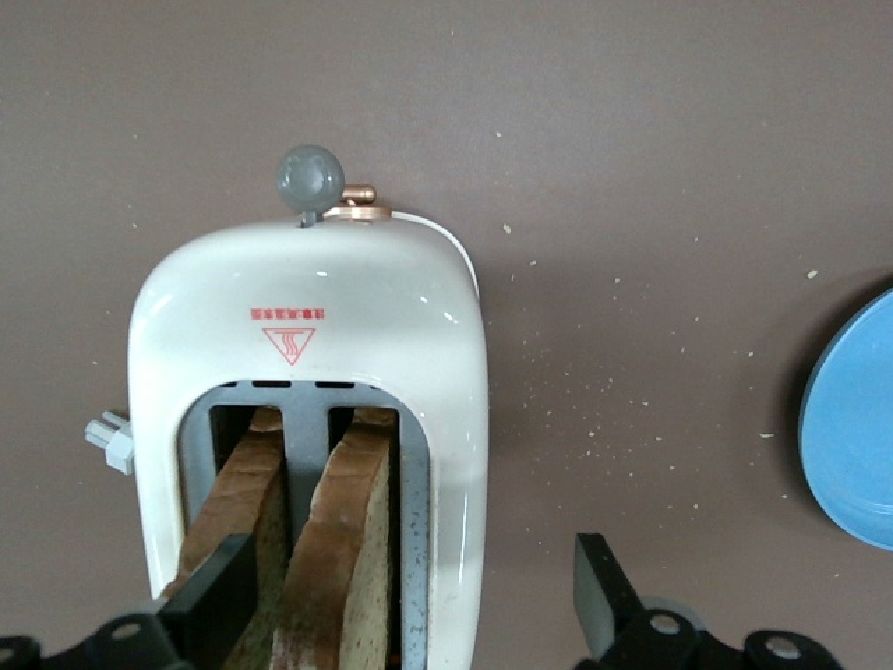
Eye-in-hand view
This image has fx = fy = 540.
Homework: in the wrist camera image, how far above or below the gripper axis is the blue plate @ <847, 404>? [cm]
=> To line the gripper up with the blue plate @ <847, 404> in its own frame, it must move 0.4 cm up.
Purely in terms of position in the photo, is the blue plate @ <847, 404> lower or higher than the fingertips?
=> The blue plate @ <847, 404> is higher in the photo.
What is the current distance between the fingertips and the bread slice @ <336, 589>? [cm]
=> The bread slice @ <336, 589> sits 3.2 cm from the gripper's fingertips.
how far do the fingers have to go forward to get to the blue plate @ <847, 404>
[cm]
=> Only counting the approach direction, the blue plate @ <847, 404> is forward of the fingertip plane by 19.1 cm.
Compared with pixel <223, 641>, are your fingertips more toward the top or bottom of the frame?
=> The fingertips are closer to the top edge than pixel <223, 641>.
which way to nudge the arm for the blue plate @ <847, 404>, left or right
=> In this image, the blue plate @ <847, 404> sits on the gripper's right.
